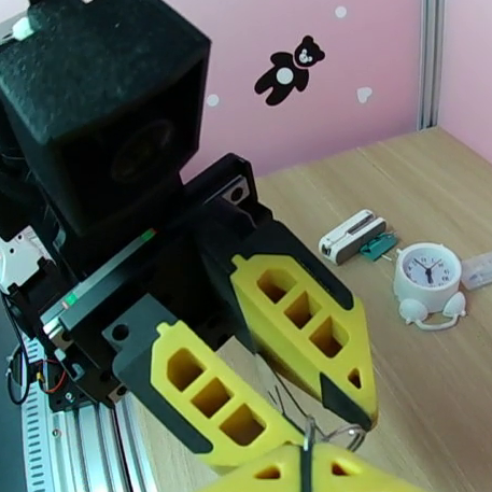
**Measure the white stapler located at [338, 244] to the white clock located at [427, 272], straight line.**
roughly 13.0 centimetres

